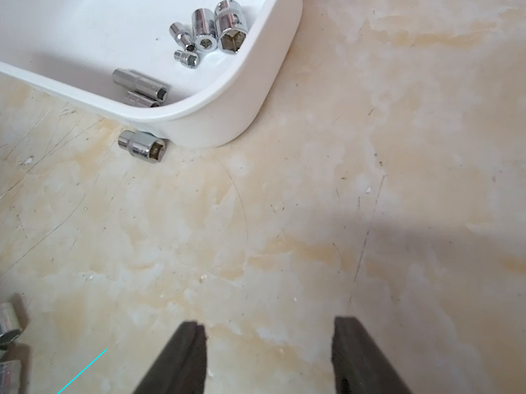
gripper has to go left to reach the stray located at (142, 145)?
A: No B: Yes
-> B
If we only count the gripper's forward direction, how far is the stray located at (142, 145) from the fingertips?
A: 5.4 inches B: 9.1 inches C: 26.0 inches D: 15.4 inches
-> A
